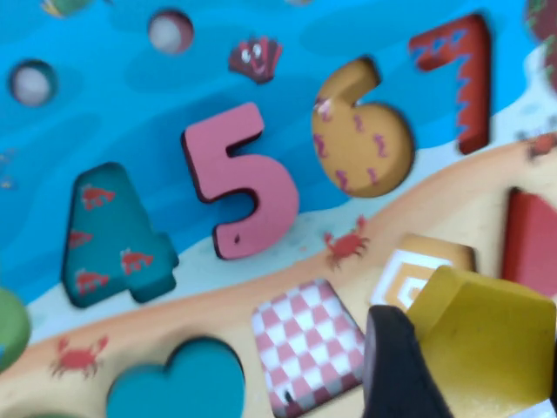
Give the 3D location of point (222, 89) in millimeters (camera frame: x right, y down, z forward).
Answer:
(-16, -34, 145)

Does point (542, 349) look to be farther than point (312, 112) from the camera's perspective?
No

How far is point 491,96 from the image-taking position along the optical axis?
159mm

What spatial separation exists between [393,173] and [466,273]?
4.9 cm

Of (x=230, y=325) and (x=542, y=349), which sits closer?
(x=542, y=349)

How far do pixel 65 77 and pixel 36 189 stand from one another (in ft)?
0.098

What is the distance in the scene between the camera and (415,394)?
0.257 ft

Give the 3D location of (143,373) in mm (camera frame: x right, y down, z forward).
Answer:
(-35, 41, 137)

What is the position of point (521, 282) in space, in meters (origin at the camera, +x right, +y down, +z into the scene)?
(0.071, 0.020, 0.158)

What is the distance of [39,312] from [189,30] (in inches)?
3.33

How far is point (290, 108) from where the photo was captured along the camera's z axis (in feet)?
0.485

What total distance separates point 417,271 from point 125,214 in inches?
3.32

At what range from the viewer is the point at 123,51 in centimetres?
14.1

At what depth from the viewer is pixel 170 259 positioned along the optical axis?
5.69 inches

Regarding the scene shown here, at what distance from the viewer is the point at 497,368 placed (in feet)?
0.360

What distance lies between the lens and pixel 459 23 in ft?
0.517

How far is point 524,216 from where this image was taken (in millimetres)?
157

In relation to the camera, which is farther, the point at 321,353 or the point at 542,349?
the point at 321,353

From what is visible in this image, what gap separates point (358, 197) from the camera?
0.506 ft

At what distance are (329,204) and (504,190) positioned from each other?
54 mm

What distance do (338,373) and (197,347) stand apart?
4.3 cm
